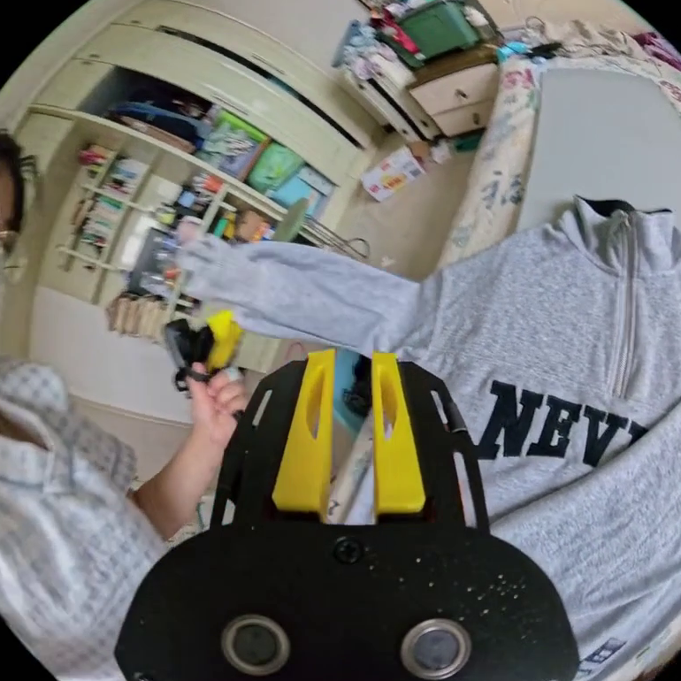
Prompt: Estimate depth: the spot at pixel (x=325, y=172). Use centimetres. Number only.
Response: 219

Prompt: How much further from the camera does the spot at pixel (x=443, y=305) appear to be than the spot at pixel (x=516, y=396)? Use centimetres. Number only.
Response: 20

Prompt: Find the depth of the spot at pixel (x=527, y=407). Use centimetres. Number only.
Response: 34

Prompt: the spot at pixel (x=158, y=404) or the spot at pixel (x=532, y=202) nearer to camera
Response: spot at pixel (x=532, y=202)

